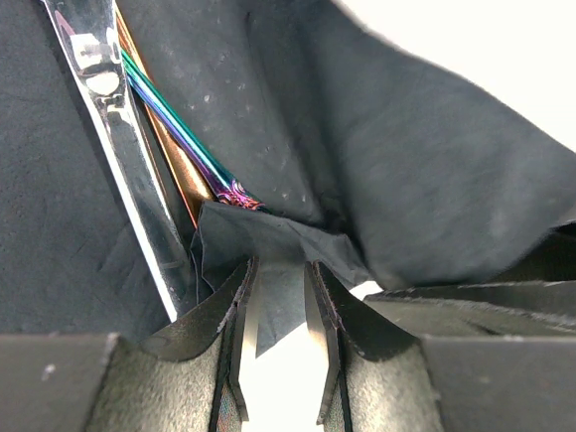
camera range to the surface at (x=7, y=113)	103 mm
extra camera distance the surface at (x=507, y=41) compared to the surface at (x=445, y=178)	47 mm
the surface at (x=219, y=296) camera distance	108 mm
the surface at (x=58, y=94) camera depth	106 mm
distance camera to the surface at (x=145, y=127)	116 mm
